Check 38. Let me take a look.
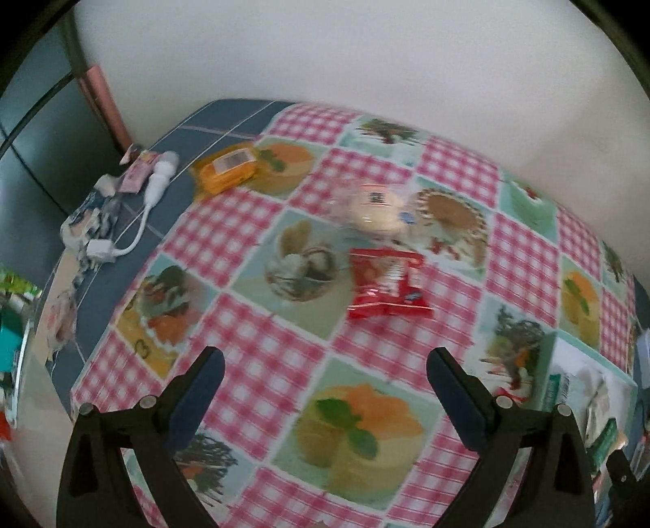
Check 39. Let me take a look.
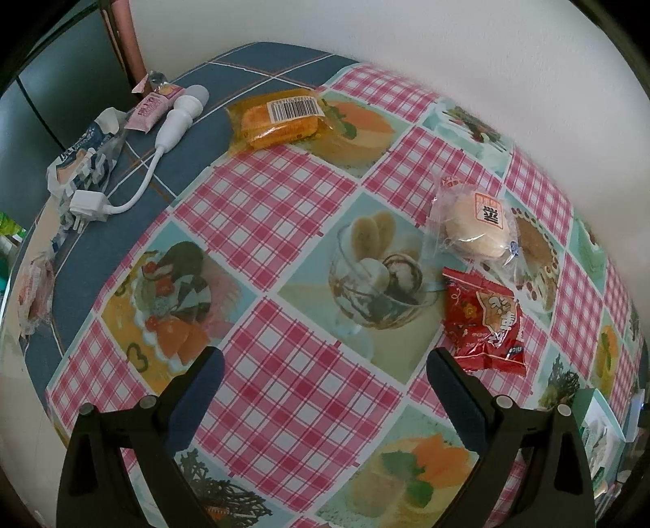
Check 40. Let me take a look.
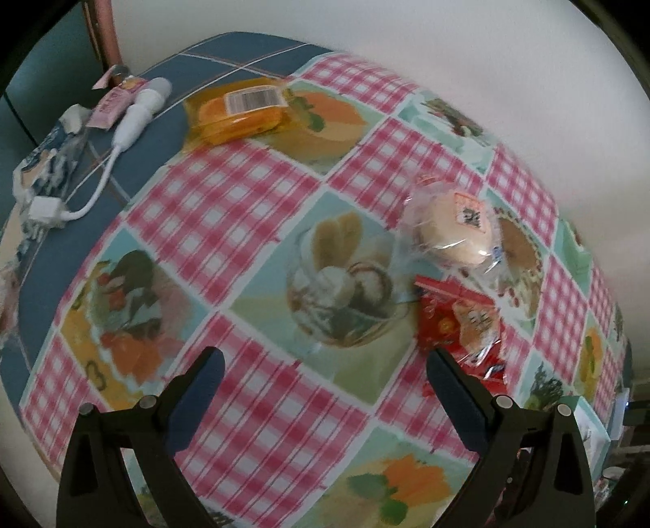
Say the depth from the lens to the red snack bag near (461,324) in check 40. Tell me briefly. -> Roughly 13.2 cm from the viewpoint.
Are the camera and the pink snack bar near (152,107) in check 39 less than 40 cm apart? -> Yes
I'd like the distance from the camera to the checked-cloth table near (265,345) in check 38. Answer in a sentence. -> Its depth is about 21.4 cm.
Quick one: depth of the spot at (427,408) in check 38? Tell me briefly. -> Roughly 18.1 cm from the viewpoint.
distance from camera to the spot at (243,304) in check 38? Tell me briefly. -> Depth: 23.2 cm.
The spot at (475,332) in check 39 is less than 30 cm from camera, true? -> Yes
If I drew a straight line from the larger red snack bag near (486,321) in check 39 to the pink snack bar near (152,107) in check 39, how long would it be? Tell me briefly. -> roughly 42.3 cm
